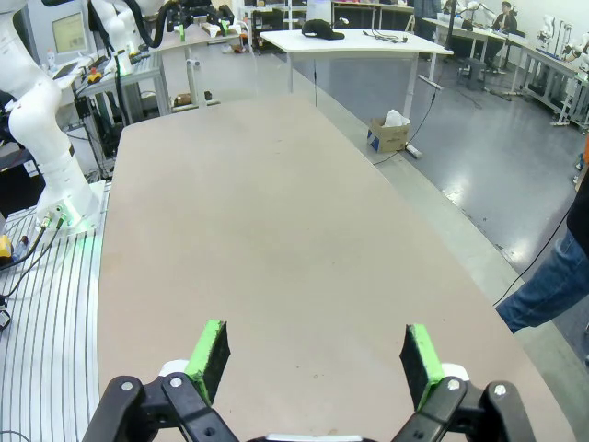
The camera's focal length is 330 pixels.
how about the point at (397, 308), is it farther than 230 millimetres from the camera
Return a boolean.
true

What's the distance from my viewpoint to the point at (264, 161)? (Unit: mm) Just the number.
750

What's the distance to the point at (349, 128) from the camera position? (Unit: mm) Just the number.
2837

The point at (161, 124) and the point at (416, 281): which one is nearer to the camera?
point at (416, 281)

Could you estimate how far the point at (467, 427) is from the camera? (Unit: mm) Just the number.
81

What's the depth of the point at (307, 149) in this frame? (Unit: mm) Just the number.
786

